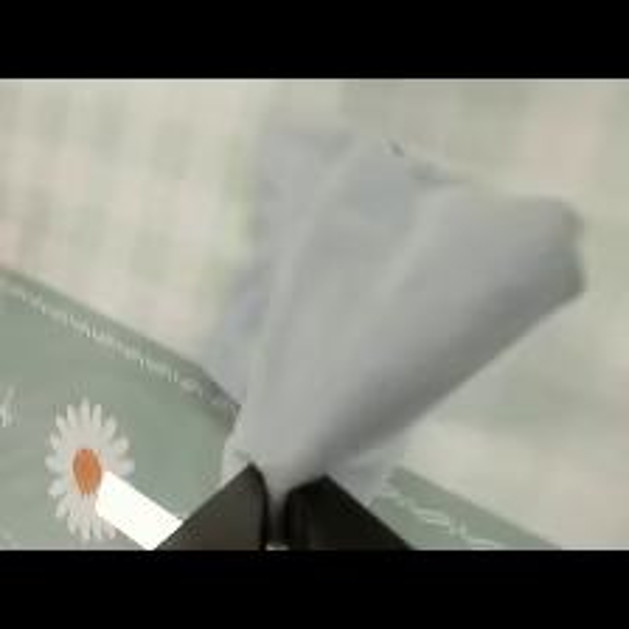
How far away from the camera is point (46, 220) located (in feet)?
1.99

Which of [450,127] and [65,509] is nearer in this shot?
[450,127]

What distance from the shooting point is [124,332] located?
1.800 ft

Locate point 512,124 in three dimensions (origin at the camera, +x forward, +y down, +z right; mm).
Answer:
(339, -118, 126)

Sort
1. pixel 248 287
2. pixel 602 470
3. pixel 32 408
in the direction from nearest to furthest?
1. pixel 602 470
2. pixel 248 287
3. pixel 32 408

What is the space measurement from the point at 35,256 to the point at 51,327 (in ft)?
0.23

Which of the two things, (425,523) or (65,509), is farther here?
(65,509)

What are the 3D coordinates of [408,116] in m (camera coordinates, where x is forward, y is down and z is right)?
(0.374, -0.135, 0.079)

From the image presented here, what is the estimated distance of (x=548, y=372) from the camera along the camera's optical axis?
13.51 inches

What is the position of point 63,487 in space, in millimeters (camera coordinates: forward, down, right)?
(610, 131, -199)

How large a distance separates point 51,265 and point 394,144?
1.189ft

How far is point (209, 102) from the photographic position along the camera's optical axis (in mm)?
469

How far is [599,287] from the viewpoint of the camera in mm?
325

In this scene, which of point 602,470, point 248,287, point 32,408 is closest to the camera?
point 602,470

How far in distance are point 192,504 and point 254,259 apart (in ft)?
0.65

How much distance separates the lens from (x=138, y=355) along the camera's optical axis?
0.54 metres

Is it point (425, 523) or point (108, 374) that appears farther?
point (108, 374)

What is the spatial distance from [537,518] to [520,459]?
3.3 cm

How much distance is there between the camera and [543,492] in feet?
1.15

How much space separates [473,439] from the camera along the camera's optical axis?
1.215ft

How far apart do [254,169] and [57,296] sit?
0.26m

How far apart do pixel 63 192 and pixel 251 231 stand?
0.23 m

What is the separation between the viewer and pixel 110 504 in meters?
0.57
